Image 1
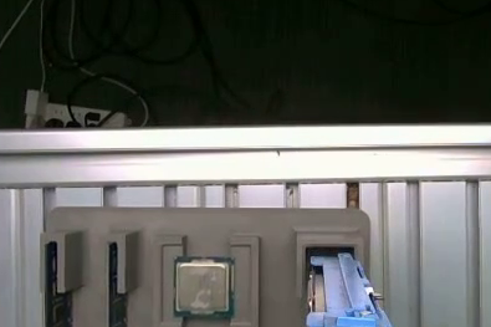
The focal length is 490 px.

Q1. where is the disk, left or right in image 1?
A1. Right.

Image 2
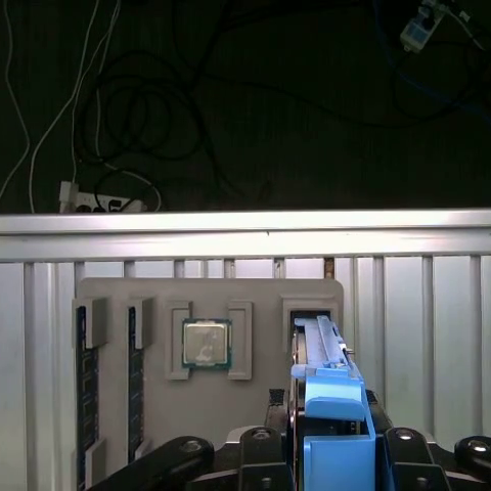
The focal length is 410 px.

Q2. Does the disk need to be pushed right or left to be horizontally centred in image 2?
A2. Left.

